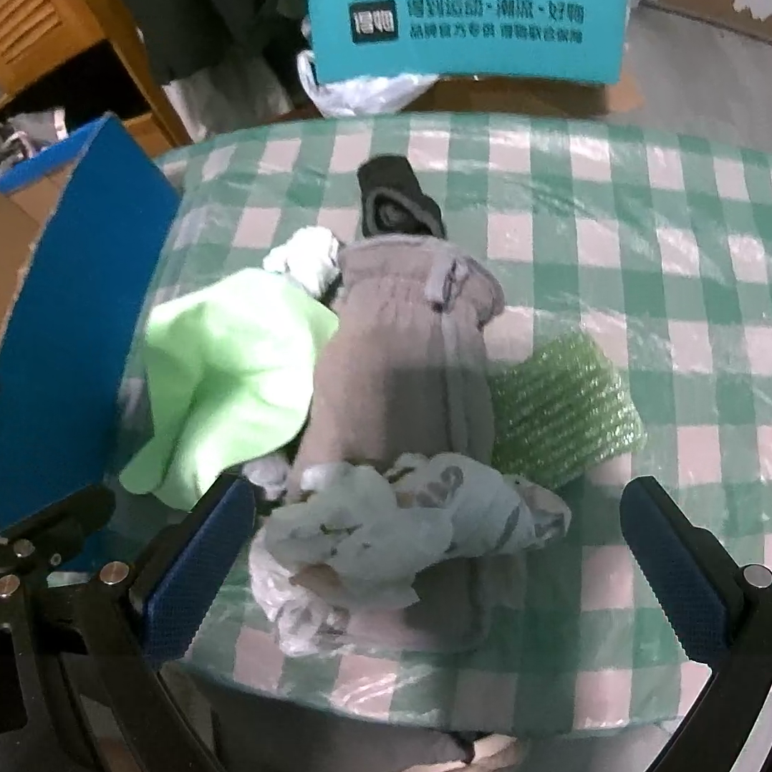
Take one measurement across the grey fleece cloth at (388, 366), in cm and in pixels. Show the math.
Actual size ≈ 8.4 cm
Edges: (317, 362), (485, 373)
Apparent size = √((485 − 317)² + (373 − 362)²) = 168 px
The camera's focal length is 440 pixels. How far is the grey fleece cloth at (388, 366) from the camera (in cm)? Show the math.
Depth = focal length × actual size ÷ apparent size = 440 × 8.4 ÷ 168 = 22.0 cm
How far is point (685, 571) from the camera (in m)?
0.069
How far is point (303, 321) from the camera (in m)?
0.236
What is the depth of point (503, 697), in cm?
16.5
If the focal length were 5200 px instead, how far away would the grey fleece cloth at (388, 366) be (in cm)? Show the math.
Depth = focal length × actual size ÷ apparent size = 5200 × 8.4 ÷ 168 = 260.0 cm
